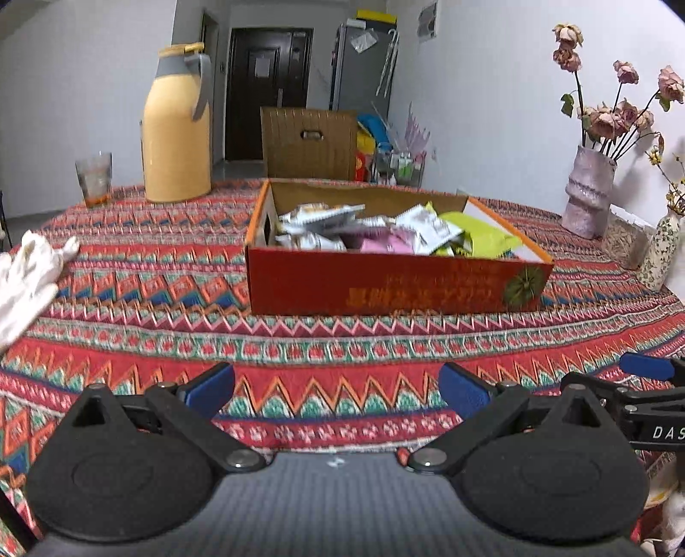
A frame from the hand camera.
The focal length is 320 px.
Input: What's the 3D distance the box @ (397,287) to point (569,85)? In centimetres, please.
Output: 112.4
Input: Using depth, how far is point (433,171) from point (310,78)? In centimetres, please.
Output: 318.8
Input: is the camera less than 200 centimeters away from point (297,13)
Output: no
Input: Estimate the camera's range to the box @ (397,287). In centimetres, please.
Output: 28.6
Input: quick q: point (320,235) under 60 centimeters from the cam?
Output: yes
